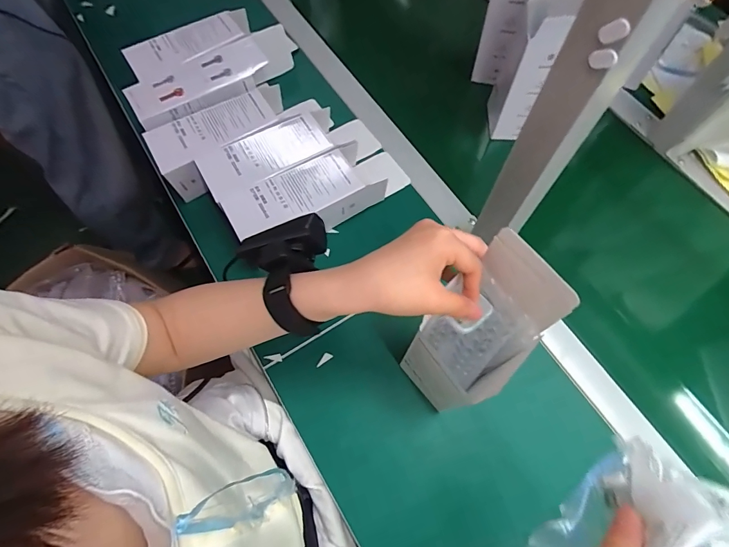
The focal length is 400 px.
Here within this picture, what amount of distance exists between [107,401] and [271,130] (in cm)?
38.7

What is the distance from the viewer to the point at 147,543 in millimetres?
207

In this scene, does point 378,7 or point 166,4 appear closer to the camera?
point 166,4

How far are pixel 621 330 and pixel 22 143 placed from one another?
129.2 centimetres

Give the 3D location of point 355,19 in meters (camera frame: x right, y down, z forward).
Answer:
(-0.020, -0.603, 0.961)

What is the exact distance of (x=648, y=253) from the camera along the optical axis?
70.7 cm

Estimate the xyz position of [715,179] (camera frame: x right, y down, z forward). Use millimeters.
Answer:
(508, -135, 566)

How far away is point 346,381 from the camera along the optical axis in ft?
1.55

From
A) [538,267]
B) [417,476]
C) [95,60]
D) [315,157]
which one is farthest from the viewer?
[95,60]

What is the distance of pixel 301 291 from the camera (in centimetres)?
30.2

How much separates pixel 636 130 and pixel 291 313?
597mm

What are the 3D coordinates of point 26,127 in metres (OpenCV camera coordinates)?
(-0.625, -0.270, 0.756)

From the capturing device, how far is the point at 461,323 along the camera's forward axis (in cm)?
32.3

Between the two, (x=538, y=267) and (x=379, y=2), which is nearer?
(x=538, y=267)

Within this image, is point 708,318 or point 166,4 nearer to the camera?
point 708,318

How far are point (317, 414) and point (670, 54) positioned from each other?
76.6 centimetres

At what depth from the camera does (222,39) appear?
580mm

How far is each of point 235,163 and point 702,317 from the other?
0.87 m

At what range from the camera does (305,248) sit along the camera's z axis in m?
0.32

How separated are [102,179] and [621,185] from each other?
41.32 inches

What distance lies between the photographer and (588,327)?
923mm

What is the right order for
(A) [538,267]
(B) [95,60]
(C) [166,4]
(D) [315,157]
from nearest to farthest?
(A) [538,267], (D) [315,157], (B) [95,60], (C) [166,4]

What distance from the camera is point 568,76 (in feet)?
0.89
